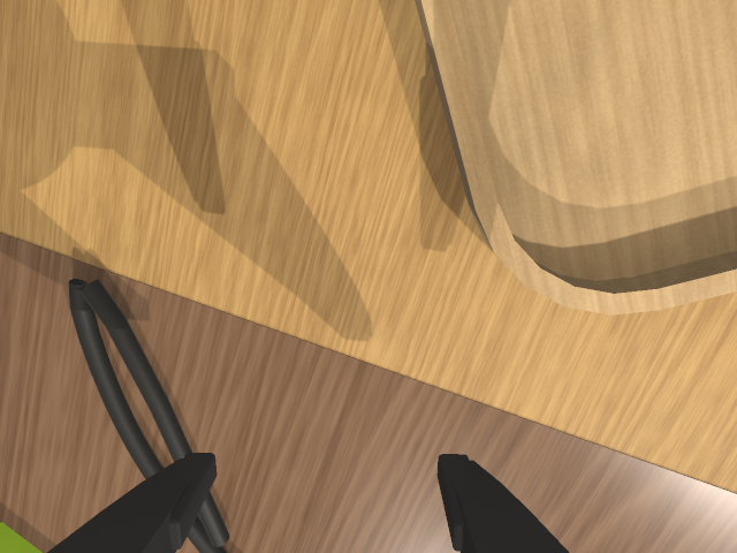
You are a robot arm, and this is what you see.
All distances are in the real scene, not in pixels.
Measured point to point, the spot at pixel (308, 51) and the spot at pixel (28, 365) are 14 cm apart.
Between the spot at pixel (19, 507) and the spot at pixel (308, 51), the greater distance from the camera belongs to the spot at pixel (19, 507).
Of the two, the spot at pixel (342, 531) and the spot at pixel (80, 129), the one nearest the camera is the spot at pixel (80, 129).
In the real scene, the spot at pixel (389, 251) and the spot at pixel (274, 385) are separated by 6 cm, point to point.
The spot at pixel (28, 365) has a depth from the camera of 15 cm.
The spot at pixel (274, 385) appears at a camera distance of 14 cm.
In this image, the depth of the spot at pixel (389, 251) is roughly 13 cm.
